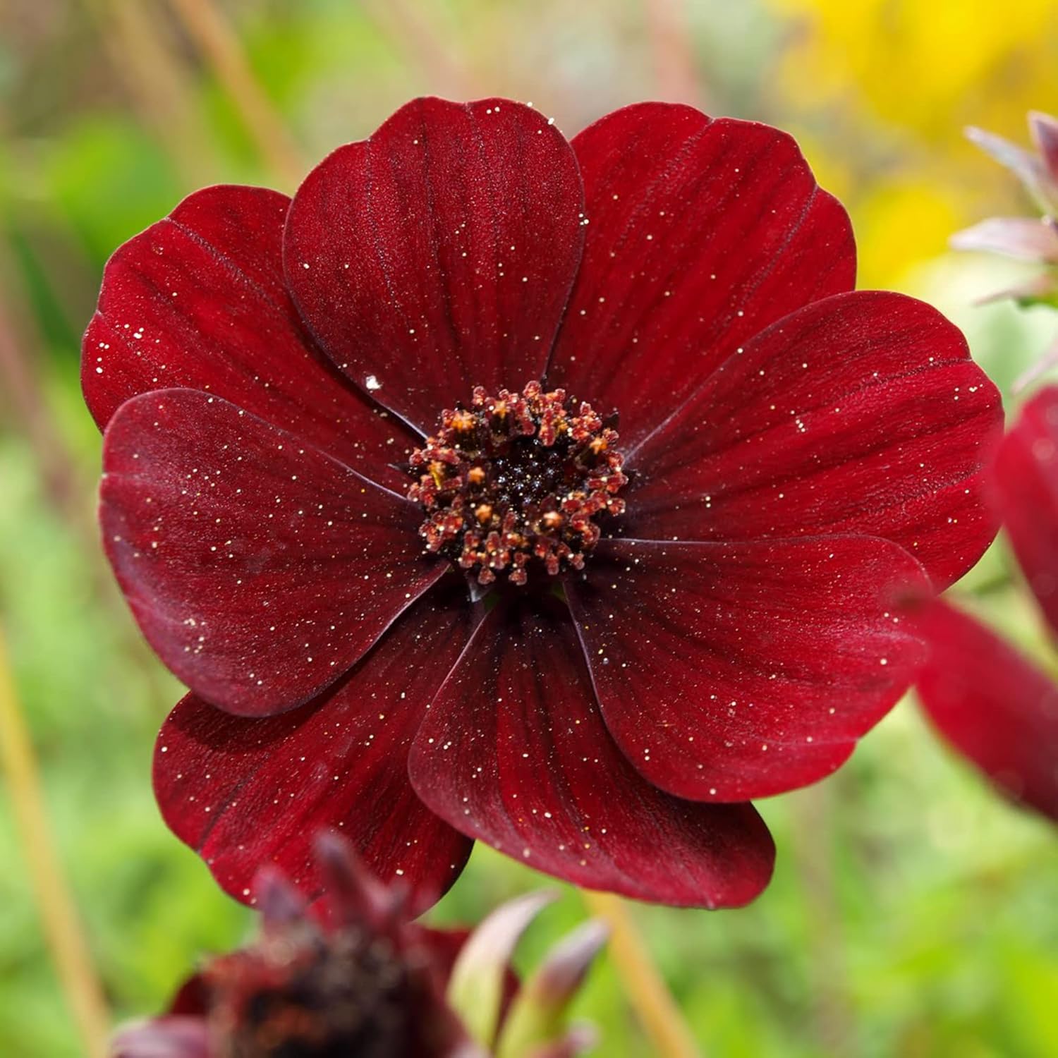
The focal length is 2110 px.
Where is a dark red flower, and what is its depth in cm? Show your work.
Pixel: (515, 506)
Endpoints: (109, 537), (979, 448)
Span in pixels = sqrt((979 - 109)^2 + (537 - 448)^2) = 875 px
Physical span: about 4.1 cm
Depth = focal length * physical span / span in pixels = 2110 * 4.1 / 875 = 9.9 cm
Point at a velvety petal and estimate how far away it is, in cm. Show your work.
Pixel: (831, 437)
Endpoints: (634, 469), (1002, 412)
Span in pixels = sqrt((1002 - 634)^2 + (469 - 412)^2) = 372 px
Physical span: about 1.7 cm
Depth = focal length * physical span / span in pixels = 2110 * 1.7 / 372 = 9.6 cm
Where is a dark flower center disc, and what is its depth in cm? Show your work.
Pixel: (518, 484)
Endpoints: (420, 528), (617, 450)
Span in pixels = sqrt((617 - 420)^2 + (528 - 450)^2) = 212 px
Physical span: about 1.0 cm
Depth = focal length * physical span / span in pixels = 2110 * 1.0 / 212 = 10.0 cm
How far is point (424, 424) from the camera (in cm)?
10.6
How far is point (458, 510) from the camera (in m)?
0.105
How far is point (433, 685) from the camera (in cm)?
10.0
